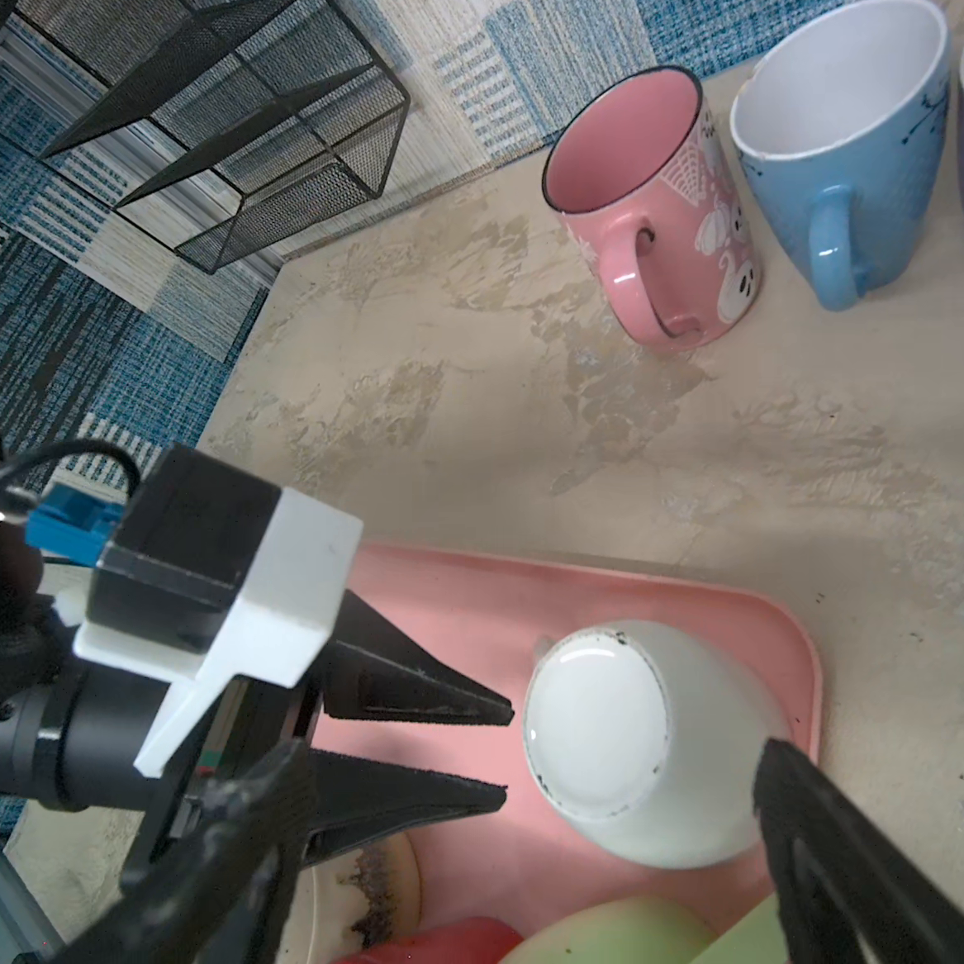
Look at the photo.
Would you say the white mug is to the right of my fingertips? Answer yes or no. -> Yes
Is the pink tray at pixel 508,866 within 400 millimeters of the gripper's fingertips, taking the shortest straight path? Answer yes or no. -> Yes
To reach the white mug, which is stationary, would the pink tray at pixel 508,866 move closer to the camera or farther from the camera? -> Closer
